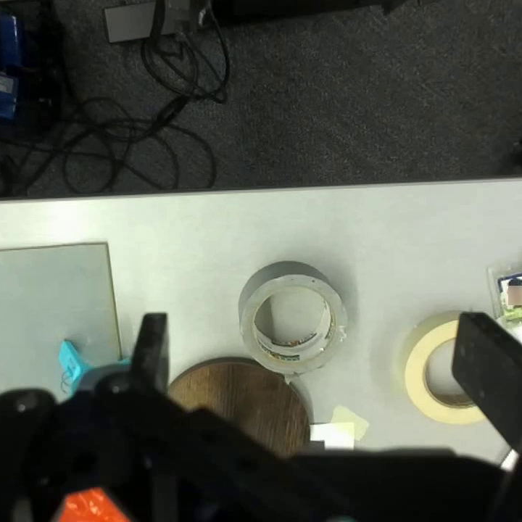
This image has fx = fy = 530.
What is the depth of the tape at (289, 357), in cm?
51.5
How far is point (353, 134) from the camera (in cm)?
129.4
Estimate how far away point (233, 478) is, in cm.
8.2
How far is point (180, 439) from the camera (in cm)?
9.1
